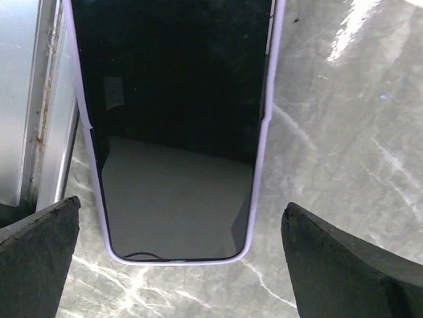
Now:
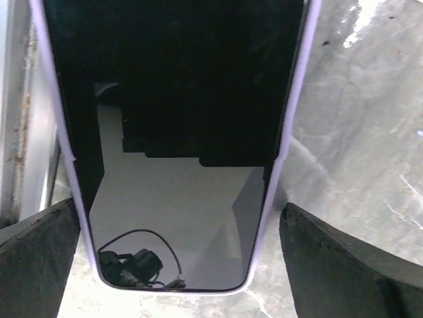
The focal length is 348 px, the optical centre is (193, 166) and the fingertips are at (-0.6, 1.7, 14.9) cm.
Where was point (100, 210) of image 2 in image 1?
[112, 179]
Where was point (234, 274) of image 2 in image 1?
[233, 241]
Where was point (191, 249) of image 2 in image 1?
[193, 215]
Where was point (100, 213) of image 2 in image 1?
[112, 183]
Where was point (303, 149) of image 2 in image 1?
[286, 116]
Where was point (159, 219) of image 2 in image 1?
[164, 187]
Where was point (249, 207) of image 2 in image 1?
[243, 174]
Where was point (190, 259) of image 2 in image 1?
[192, 227]
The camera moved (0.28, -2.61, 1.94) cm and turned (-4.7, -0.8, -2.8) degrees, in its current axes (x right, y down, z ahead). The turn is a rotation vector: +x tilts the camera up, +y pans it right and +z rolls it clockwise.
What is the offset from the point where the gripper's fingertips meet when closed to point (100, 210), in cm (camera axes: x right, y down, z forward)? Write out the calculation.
In image 1: (112, 179)
Lens distortion: small
With the camera's turn undone = (112, 179) rotated by (4.7, 0.8, 2.8) degrees = (117, 147)
Parallax in y = 147 - 210 = -63 px
Pixels from centre = 147 - 166 = -19 px
Depth = (focal length * move down - pixels from centre * move ahead) / parallax = (348 * (-2.61) - (-19) * 1.94) / (-63) = (-908.28 - (-36.86)) / (-63) = -871.42 / (-63) = 13.8 cm
Right of the camera = (x - centre x) * depth / focal length = (100 - 193) * 13.8 / 348 = -3.7 cm
Down from the camera = (y - centre y) * depth / focal length = (210 - 166) * 13.8 / 348 = 1.7 cm
From the fingertips = (right, down, depth) - fingertips = (-3.7, 1.7, 13.8) - (-0.6, 1.7, 14.9) = (-3.1, 0.0, -1.1) cm
Between the fingers? maybe
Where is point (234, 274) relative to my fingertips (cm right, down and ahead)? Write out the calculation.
In image 1: (233, 241)
Lens distortion: small
With the camera's turn undone = (233, 241) rotated by (4.7, 0.8, 2.8) degrees = (234, 214)
Parallax in y = 214 - 274 = -60 px
Pixels from centre = 214 - 166 = 48 px
Depth = (focal length * move down - pixels from centre * move ahead) / parallax = (348 * (-2.61) - 48 * 1.94) / (-60) = (-908.28 - 93.12) / (-60) = -1001.4 / (-60) = 16.7 cm
Right of the camera = (x - centre x) * depth / focal length = (234 - 193) * 16.7 / 348 = 2.0 cm
Down from the camera = (y - centre y) * depth / focal length = (274 - 166) * 16.7 / 348 = 5.2 cm
From the fingertips = (right, down, depth) - fingertips = (2.0, 5.2, 16.7) - (-0.6, 1.7, 14.9) = (2.6, 3.5, 1.8) cm
Between the fingers? no
